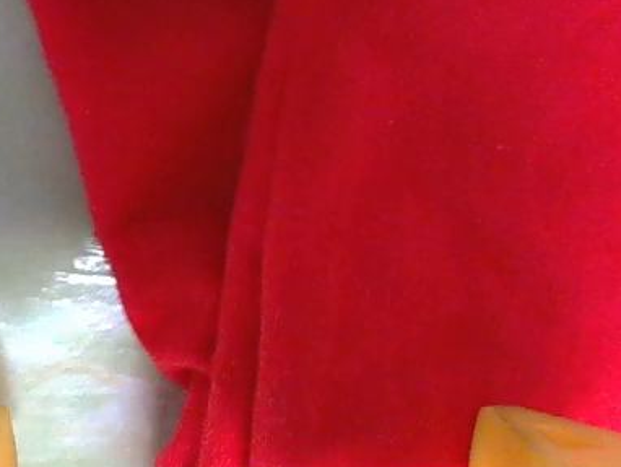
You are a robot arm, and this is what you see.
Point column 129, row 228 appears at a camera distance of 0.086 m.
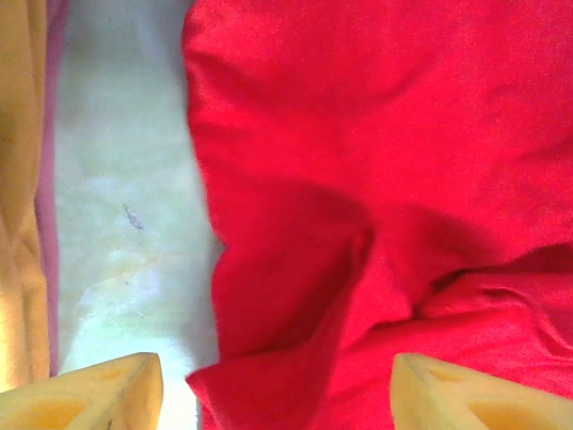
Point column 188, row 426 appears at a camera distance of 0.190 m.
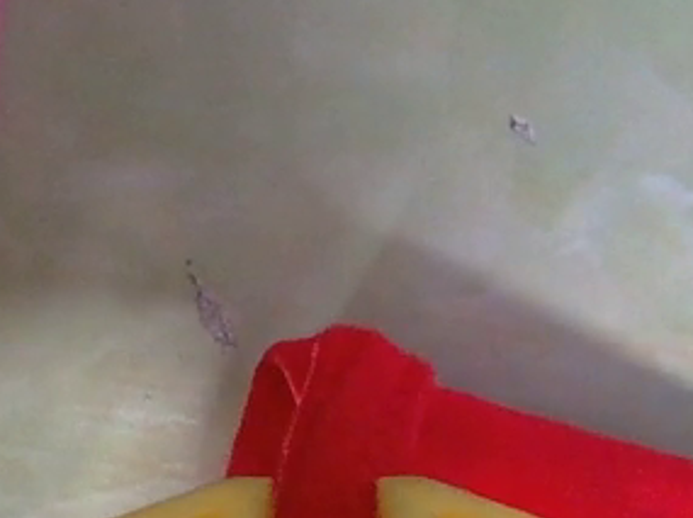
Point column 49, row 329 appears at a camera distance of 0.116 m.
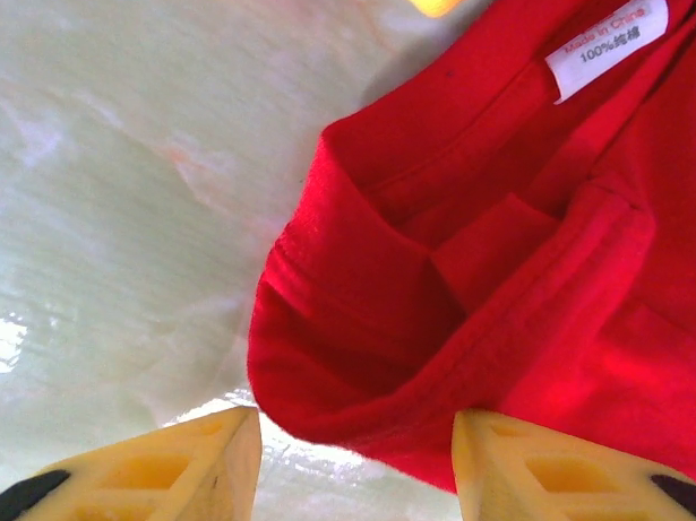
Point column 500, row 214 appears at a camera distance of 0.096 m.
